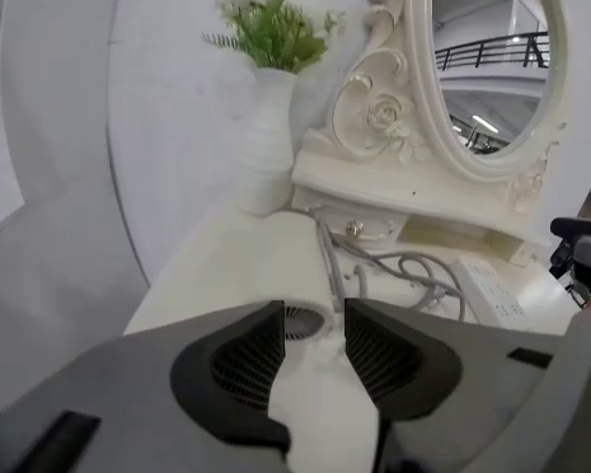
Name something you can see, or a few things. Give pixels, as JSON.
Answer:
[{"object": "white hair dryer", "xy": [275, 260]}, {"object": "grey coiled cord", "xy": [413, 271]}]

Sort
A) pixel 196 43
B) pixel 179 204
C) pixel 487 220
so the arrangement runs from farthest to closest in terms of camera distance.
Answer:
pixel 179 204 → pixel 487 220 → pixel 196 43

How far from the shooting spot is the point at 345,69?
8.77 inches

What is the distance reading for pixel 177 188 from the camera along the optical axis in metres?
0.394

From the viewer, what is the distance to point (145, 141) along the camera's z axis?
33.8cm

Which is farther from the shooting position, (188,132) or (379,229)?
(188,132)

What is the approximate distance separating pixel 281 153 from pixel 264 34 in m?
0.148

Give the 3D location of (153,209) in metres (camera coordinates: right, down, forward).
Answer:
(-0.367, -0.057, 0.436)

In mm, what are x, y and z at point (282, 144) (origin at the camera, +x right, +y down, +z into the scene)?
(-19, -122, 237)

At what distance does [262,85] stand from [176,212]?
0.370 m

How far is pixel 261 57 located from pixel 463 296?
1.393 feet

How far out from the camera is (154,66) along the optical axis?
236 mm

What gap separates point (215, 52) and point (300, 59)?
167 mm

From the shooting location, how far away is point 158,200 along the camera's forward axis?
16.53 inches

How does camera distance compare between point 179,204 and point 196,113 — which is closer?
point 196,113

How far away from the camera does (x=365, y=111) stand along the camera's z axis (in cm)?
24.9

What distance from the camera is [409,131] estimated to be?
0.273m

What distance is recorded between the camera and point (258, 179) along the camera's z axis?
0.245m
